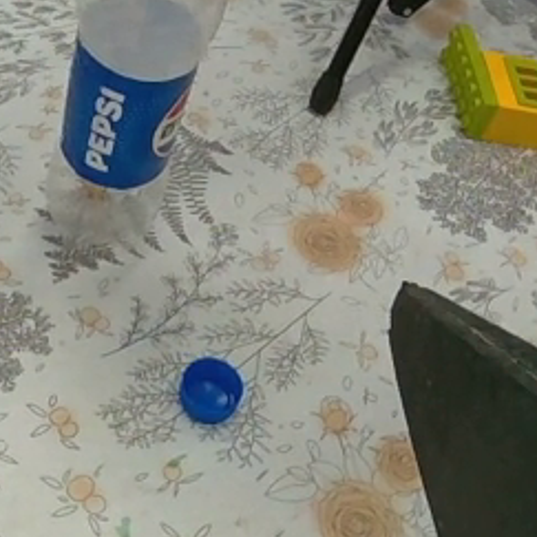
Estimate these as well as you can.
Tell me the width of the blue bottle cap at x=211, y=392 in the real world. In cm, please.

3.0 centimeters

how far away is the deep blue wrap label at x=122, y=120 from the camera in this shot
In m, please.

0.401 meters

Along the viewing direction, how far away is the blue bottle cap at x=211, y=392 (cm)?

41.9 centimeters

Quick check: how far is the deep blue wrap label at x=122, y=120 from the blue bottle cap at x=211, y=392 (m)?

0.137 meters

